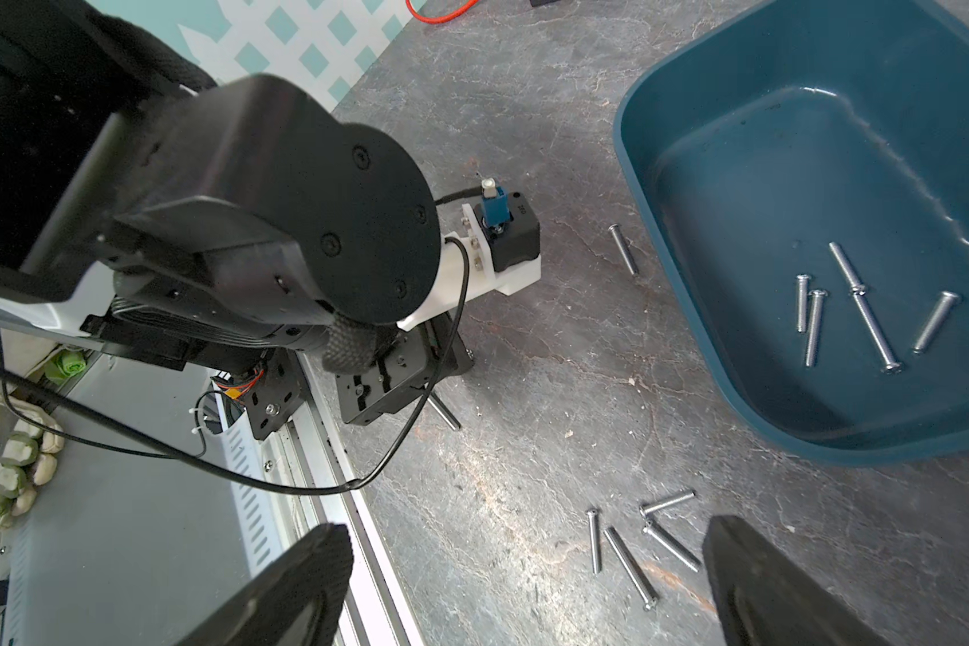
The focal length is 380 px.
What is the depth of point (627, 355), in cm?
27.0
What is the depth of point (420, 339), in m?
0.22
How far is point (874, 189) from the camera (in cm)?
23.7
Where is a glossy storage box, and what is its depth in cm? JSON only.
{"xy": [846, 122], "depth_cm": 25.6}
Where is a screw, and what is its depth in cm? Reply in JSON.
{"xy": [949, 299], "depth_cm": 20.3}
